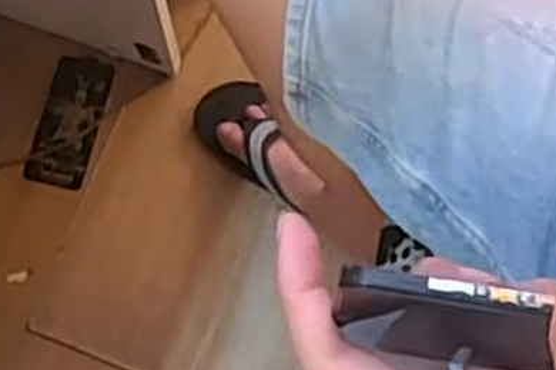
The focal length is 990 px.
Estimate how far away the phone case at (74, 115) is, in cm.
117.9
